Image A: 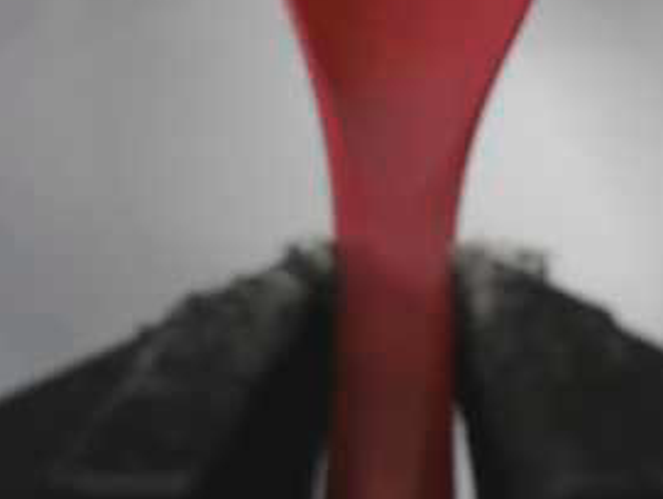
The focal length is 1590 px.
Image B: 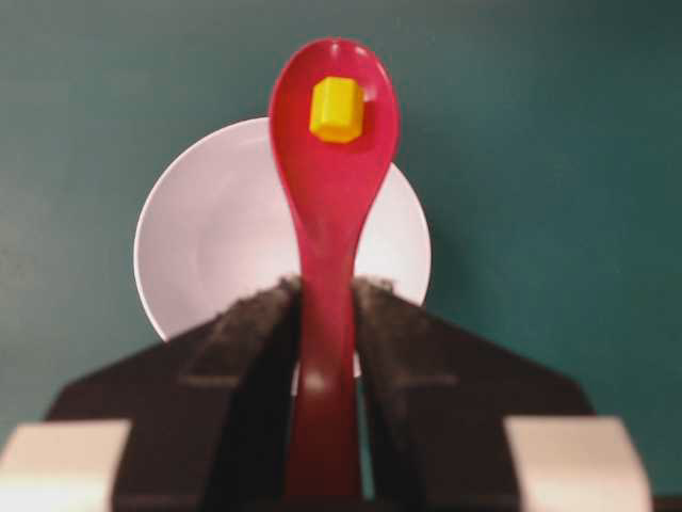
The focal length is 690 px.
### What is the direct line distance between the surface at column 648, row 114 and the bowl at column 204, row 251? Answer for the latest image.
32.0 cm

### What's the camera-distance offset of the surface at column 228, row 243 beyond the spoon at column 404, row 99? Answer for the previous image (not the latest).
8.3 cm

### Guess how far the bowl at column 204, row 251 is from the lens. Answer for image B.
40.2 cm

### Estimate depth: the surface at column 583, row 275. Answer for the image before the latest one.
24.8 cm

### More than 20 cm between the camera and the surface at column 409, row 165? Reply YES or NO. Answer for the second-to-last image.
NO

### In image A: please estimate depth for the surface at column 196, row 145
25.5 cm

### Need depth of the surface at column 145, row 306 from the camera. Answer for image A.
24.5 cm

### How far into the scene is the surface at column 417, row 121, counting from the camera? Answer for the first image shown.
17.0 cm

